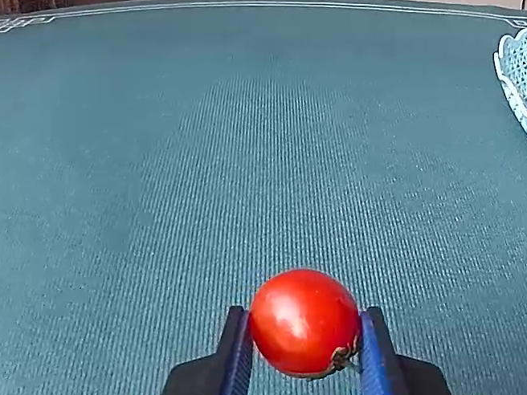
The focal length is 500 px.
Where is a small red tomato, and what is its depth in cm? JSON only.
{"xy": [304, 323], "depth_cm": 11.2}
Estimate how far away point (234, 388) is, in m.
0.09
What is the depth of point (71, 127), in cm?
32.4
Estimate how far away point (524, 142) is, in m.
0.35
